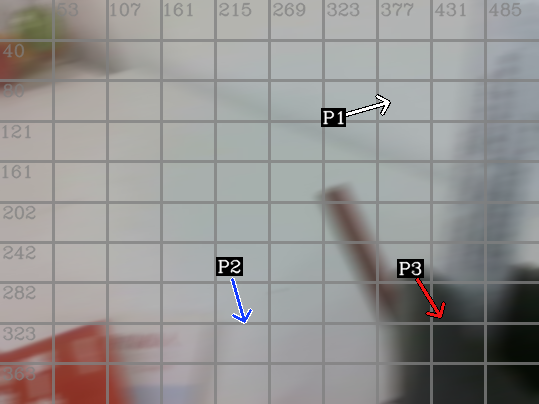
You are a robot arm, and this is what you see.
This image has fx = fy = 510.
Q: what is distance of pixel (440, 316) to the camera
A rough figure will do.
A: 88 millimetres
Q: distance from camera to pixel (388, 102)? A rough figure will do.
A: 554 millimetres
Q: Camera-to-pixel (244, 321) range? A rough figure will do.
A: 381 millimetres
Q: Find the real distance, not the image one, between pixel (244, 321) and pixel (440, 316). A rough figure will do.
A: 304 millimetres
